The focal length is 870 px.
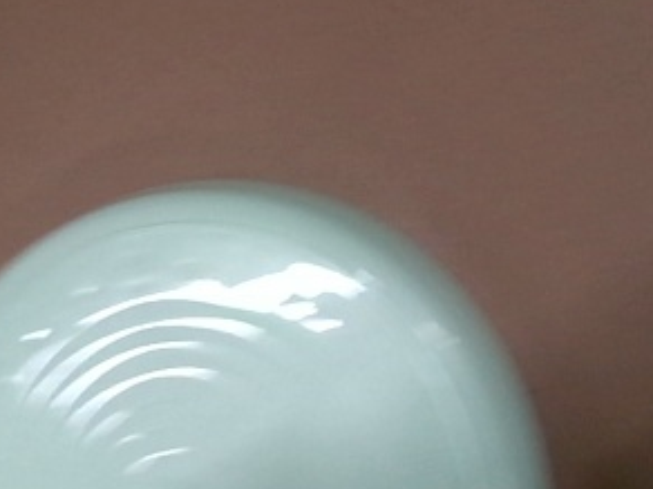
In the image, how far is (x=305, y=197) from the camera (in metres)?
0.25

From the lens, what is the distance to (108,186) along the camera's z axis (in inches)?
10.10

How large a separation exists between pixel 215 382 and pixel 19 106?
4.32 inches

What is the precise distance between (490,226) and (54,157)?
13.1 centimetres

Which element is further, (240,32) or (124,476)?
(240,32)

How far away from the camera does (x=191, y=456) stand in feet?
0.76

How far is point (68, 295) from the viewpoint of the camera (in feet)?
0.79

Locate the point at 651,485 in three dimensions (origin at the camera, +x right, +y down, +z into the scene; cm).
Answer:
(8.0, 6.0, 22.4)

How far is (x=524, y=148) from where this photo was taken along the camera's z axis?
0.783ft

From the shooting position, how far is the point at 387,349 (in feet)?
0.75

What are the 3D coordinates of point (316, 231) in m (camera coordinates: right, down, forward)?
(-0.003, -0.004, 0.239)

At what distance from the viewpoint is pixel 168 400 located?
0.765 ft

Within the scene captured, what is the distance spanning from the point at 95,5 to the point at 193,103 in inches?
1.87

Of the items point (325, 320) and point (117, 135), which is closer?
point (325, 320)

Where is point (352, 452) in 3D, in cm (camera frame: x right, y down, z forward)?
(0.6, 5.3, 22.6)

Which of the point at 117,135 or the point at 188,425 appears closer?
the point at 188,425

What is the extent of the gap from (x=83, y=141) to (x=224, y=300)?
7.0cm

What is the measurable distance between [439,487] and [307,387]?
0.04 metres

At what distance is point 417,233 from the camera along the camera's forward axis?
24.1cm

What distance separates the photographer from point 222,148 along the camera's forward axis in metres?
0.25

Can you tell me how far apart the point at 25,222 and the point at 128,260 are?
0.04 m
